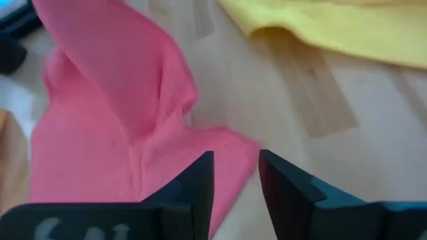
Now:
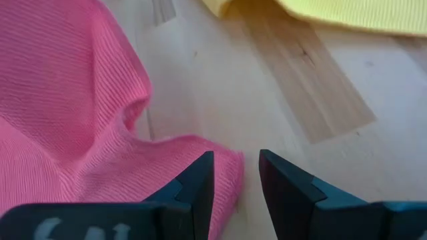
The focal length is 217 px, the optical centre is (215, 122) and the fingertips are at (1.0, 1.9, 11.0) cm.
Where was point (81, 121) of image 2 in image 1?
[149, 112]
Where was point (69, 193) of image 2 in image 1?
[136, 161]
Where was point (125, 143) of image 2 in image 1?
[177, 130]
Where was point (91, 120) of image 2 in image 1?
[156, 111]
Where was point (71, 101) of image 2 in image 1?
[144, 97]
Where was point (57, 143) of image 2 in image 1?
[131, 125]
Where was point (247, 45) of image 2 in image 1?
[269, 60]
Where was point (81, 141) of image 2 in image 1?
[147, 125]
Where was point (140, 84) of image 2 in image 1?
[191, 90]
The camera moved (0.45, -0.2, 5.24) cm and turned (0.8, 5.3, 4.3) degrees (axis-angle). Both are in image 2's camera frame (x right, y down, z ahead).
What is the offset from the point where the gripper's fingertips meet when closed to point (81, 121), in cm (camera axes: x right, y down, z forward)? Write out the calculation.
Match in image 1: (149, 112)
Lens distortion: small
Corrected for the turn = (149, 112) rotated by (-0.8, -5.3, -4.3) degrees = (126, 121)
Shift in x = 126 - 81 = 45 px
Pixels from centre = 126 - 215 = -89 px
Depth = (focal length * move right - pixels from centre * move ahead) / shift = (217 * 0.45 - (-89) * 5.24) / 45 = (97.65 - (-466.36)) / 45 = 564.01 / 45 = 12.5 cm
Right of the camera = (x - centre x) * depth / focal length = (81 - 215) * 12.5 / 217 = -7.7 cm
Down from the camera = (y - centre y) * depth / focal length = (121 - 122) * 12.5 / 217 = -0.1 cm
From the fingertips = (right, down, depth) - fingertips = (-7.7, -0.1, 12.5) - (1.0, 1.9, 11.0) = (-8.7, -2.0, 1.5) cm
If I closed now, would that point be between the fingertips? no
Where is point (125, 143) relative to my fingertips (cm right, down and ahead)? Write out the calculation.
Match in image 1: (177, 130)
Lens distortion: small
Corrected for the turn = (177, 130) rotated by (-0.8, -5.3, -4.3) degrees = (157, 137)
Shift in x = 157 - 125 = 32 px
Pixels from centre = 157 - 215 = -58 px
Depth = (focal length * move right - pixels from centre * move ahead) / shift = (217 * 0.45 - (-58) * 5.24) / 32 = (97.65 - (-303.92)) / 32 = 401.57 / 32 = 12.5 cm
Right of the camera = (x - centre x) * depth / focal length = (125 - 215) * 12.5 / 217 = -5.2 cm
Down from the camera = (y - centre y) * depth / focal length = (143 - 122) * 12.5 / 217 = 1.2 cm
From the fingertips = (right, down, depth) - fingertips = (-5.2, 1.2, 12.5) - (1.0, 1.9, 11.0) = (-6.2, -0.7, 1.5) cm
If I closed now, would that point be between the fingertips? no
